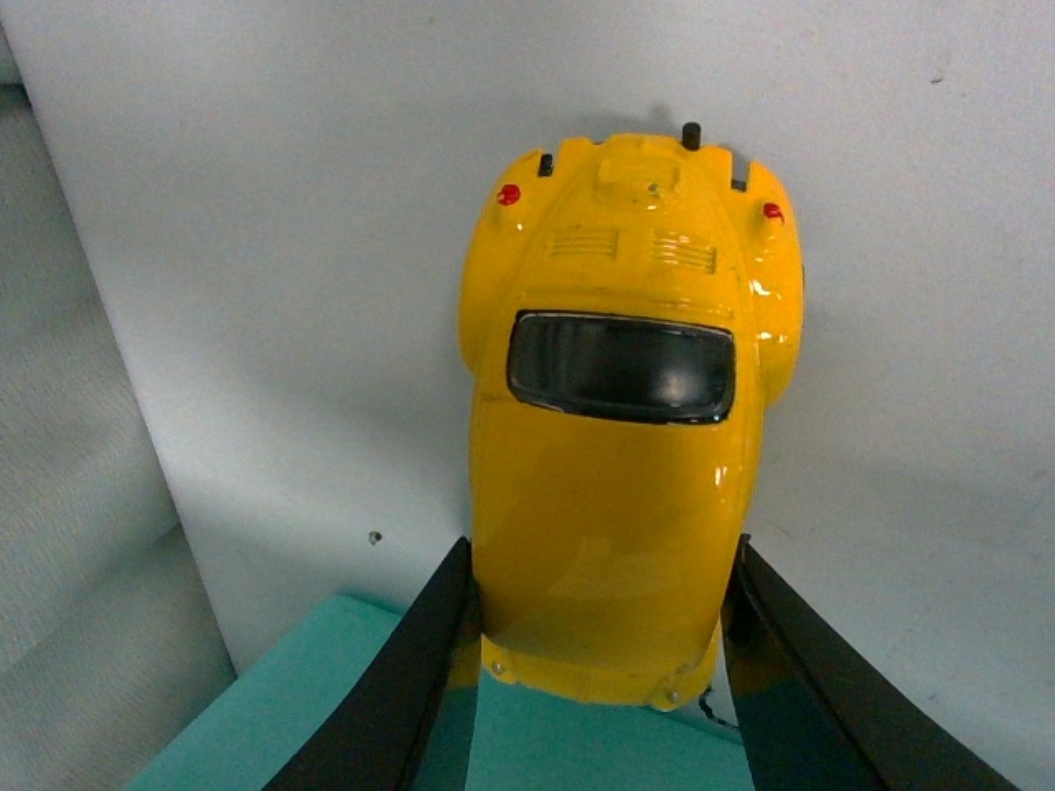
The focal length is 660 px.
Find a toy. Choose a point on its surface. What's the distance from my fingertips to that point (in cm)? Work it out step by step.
Where the fingertips would meet: pixel (584, 543), depth ≈ 10.2 cm
Toy: pixel (632, 305), depth ≈ 7.3 cm
Ahead = object depth - fingertip depth = 7.3 - 10.2 = -2.9 cm
Right of the fingertips ≈ 0.3 cm
Down from the fingertips ≈ -3.2 cm
Distance = √(ahead² + right² + down²) = √((-2.9)² + 0.3² + (-3.2)²) = 4.3 cm
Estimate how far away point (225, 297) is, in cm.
14.1
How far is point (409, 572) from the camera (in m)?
0.163
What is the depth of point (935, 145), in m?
0.077
